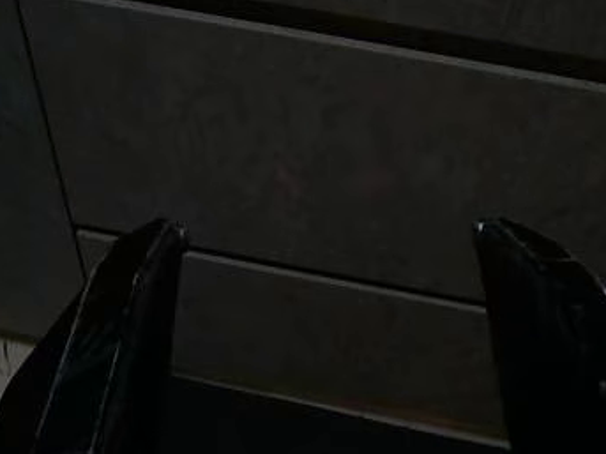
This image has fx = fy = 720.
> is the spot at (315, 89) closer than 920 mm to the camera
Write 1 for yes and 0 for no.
1
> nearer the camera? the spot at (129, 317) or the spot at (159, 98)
The spot at (129, 317)
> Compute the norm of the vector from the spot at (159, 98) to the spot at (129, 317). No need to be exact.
385 mm
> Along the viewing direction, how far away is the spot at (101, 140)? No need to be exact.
495 mm
